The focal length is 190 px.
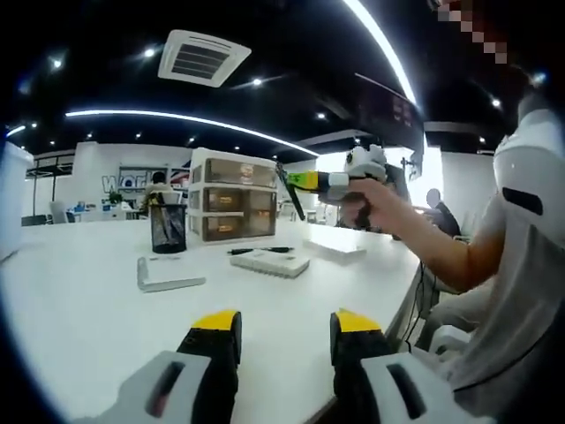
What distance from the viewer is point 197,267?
248 mm

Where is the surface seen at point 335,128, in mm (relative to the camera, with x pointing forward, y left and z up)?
(4062, -1219, 2324)

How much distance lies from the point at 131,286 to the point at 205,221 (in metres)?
0.265

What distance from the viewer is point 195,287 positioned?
19.8cm

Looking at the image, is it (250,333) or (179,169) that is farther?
(179,169)

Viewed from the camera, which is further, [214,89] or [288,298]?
[214,89]

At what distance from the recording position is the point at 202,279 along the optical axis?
21.2 centimetres

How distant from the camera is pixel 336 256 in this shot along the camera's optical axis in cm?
37.7

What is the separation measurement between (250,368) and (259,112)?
165.54 inches

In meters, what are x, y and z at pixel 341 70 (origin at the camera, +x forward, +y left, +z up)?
(2.005, -0.822, 2.290)

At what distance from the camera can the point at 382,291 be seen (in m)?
0.210

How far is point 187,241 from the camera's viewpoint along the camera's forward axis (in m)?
0.433

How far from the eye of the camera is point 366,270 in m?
0.291

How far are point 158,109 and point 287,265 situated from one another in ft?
13.777

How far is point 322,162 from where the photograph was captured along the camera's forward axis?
5.360m

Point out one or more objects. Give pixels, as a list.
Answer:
- white tabletop [79, 308]

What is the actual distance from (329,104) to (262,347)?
154.81 inches

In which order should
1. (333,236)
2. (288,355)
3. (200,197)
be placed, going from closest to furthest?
(288,355) → (200,197) → (333,236)
